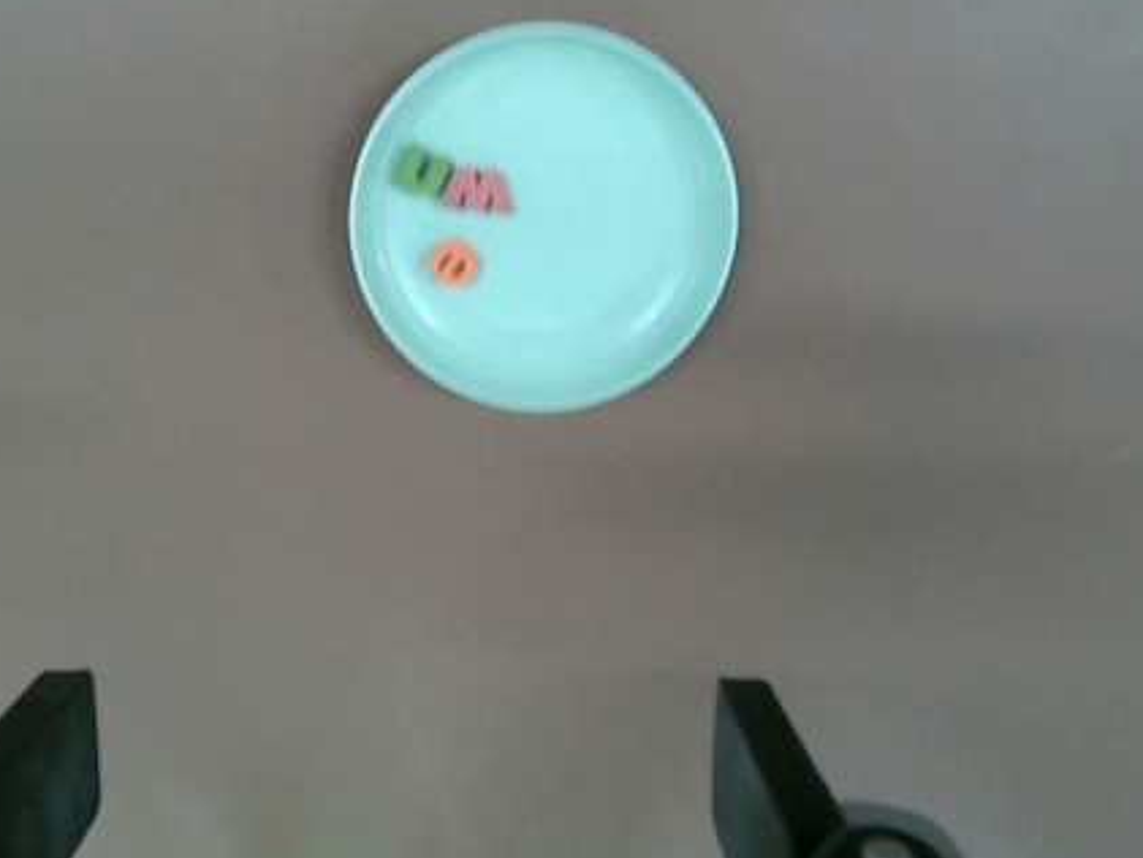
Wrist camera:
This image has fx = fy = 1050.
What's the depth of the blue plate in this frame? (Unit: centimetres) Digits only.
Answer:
54.7
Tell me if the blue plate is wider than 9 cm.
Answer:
yes
